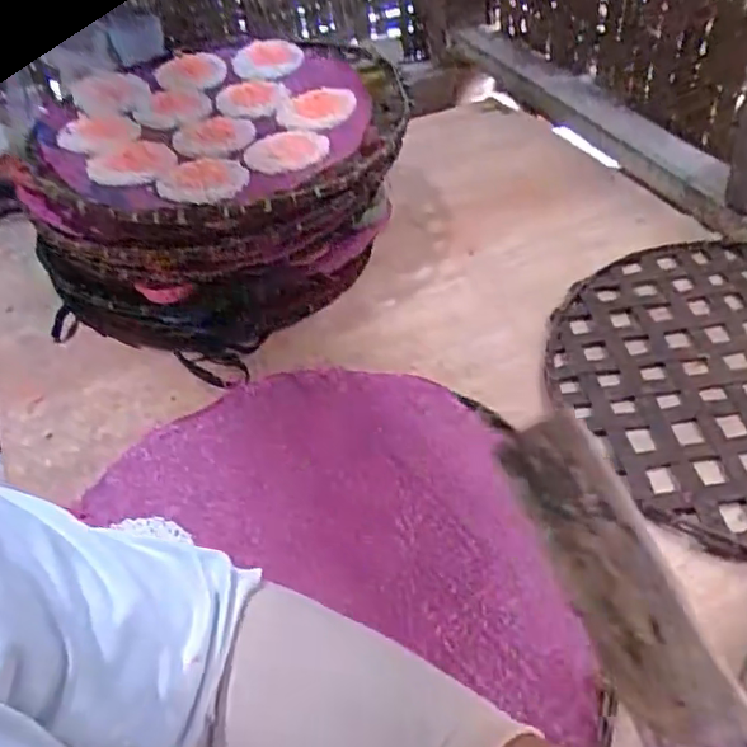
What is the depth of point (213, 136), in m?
0.728
